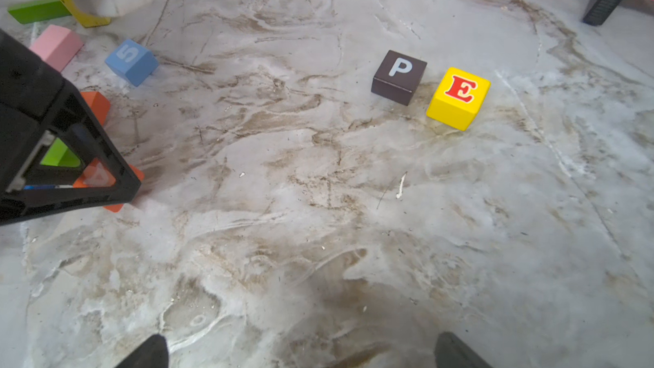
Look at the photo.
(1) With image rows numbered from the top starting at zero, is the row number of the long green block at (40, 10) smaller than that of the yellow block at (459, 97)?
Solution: yes
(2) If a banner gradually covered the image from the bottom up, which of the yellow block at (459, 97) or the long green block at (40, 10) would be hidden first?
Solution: the yellow block
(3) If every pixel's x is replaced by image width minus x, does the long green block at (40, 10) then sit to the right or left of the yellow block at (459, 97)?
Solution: right
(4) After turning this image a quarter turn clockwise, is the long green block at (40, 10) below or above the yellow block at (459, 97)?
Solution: above
